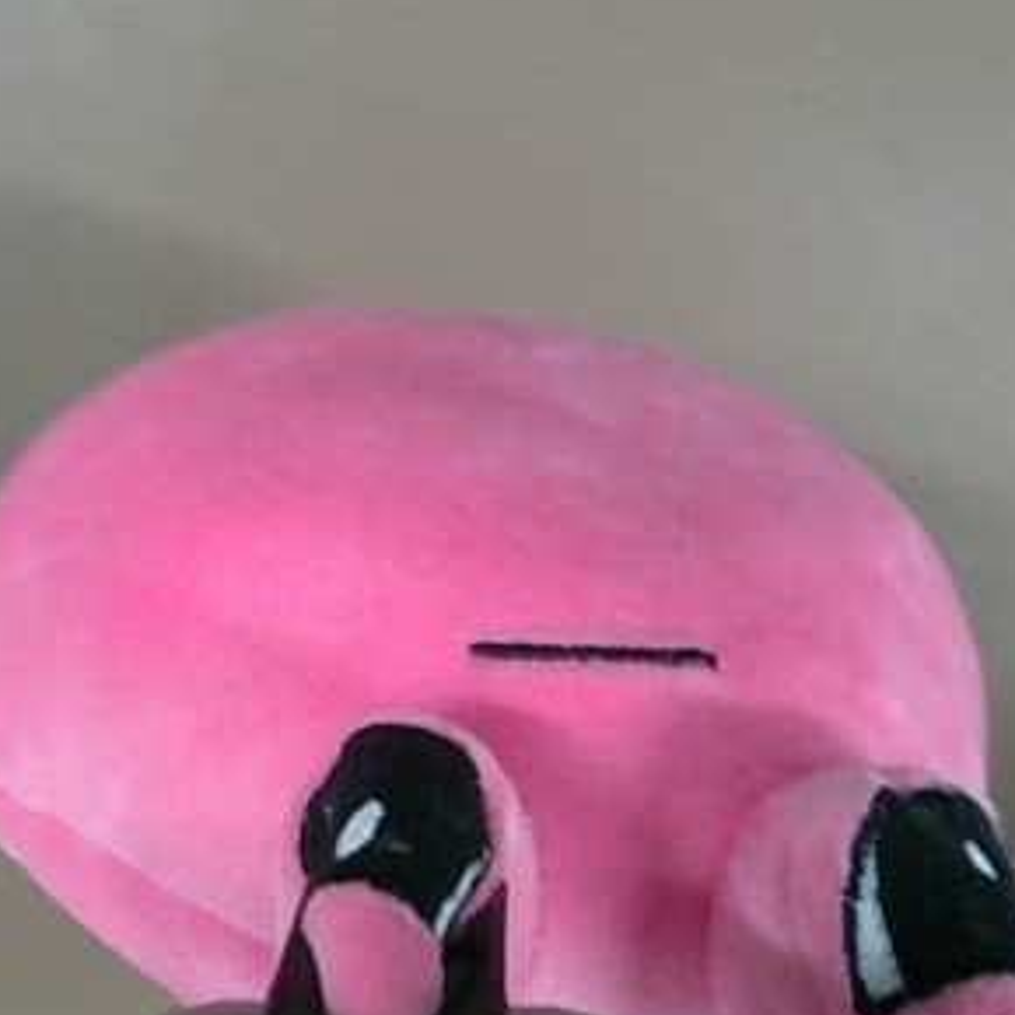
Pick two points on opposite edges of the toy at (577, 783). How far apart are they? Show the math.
Real span ≈ 14.5 cm
Edge pixels: (4, 843), (982, 741)
Span in the image = √((982 − 4)² + (843 − 741)²) = 983 px
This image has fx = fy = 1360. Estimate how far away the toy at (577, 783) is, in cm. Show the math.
Distance = focal length × real span / span in the image = 1360 × 14.5 / 983 = 20.1 cm
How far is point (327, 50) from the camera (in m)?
0.478
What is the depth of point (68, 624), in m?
0.194
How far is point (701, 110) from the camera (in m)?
0.492
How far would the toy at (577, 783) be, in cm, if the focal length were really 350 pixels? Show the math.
Distance = focal length × real span / span in the image = 350 × 14.5 / 983 = 5.2 cm
